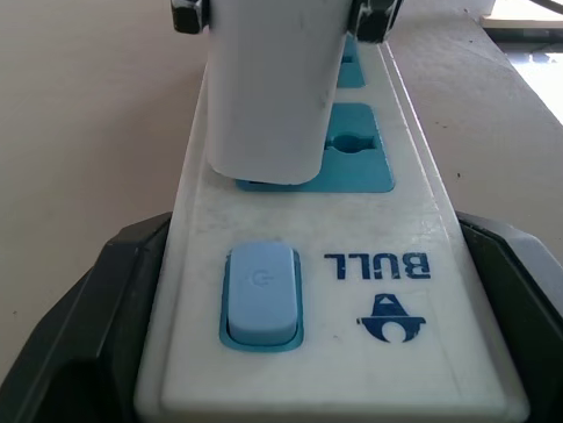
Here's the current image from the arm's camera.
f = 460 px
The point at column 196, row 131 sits 111 millimetres from the camera.
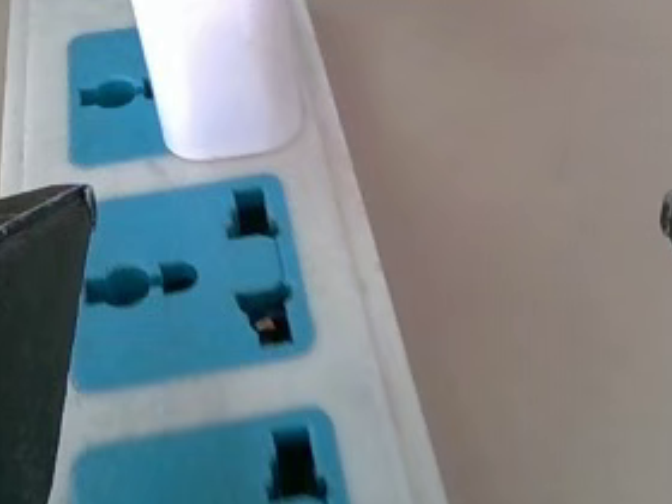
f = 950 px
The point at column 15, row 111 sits 174 millimetres from the camera.
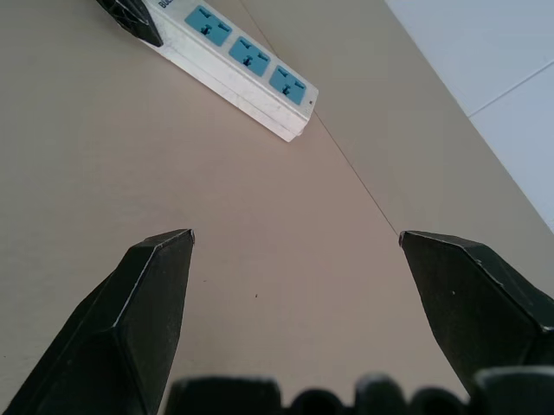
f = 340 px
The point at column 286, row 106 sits 304 millimetres from the camera.
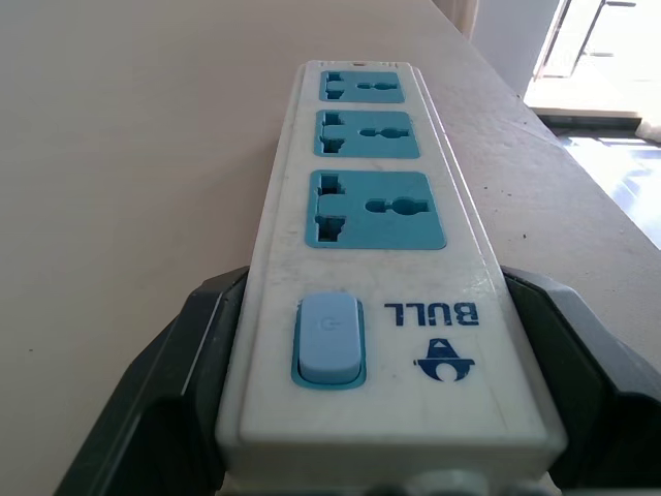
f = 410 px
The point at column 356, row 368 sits 69 millimetres from the camera.
